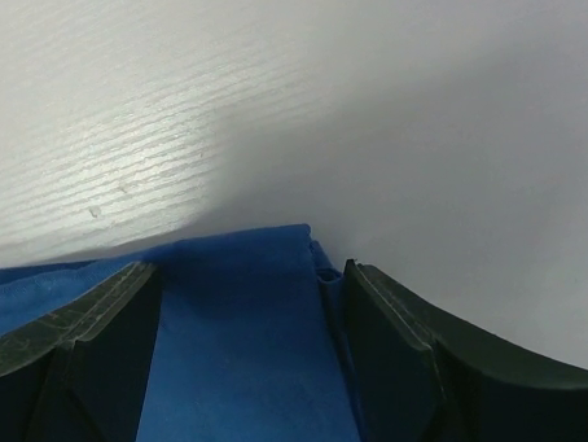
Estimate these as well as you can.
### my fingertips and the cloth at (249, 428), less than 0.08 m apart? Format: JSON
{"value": true}

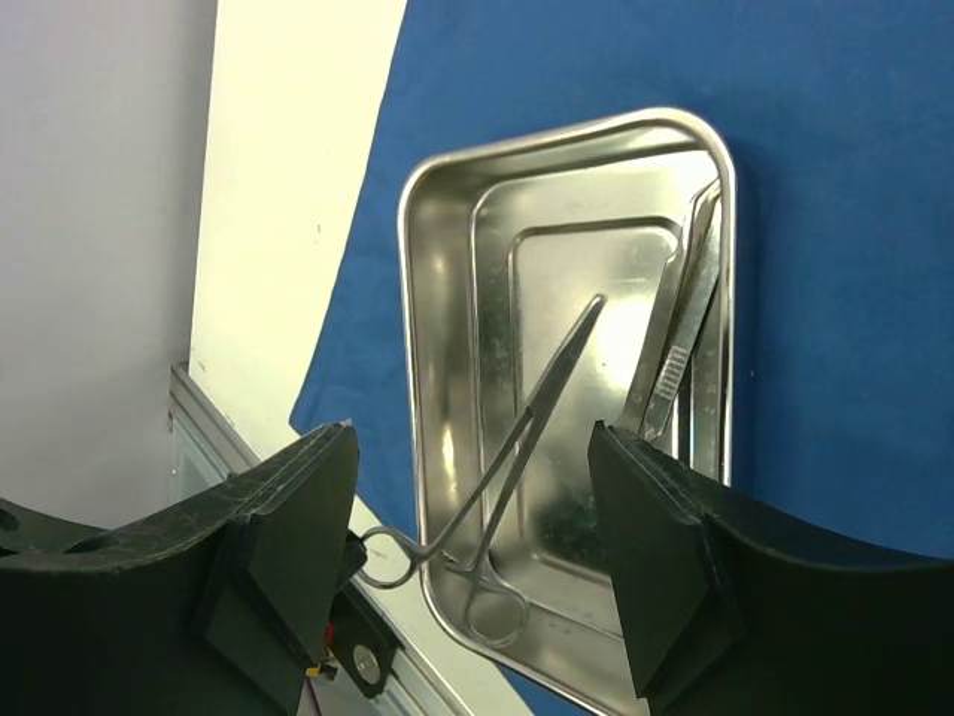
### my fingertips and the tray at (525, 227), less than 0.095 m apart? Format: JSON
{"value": false}

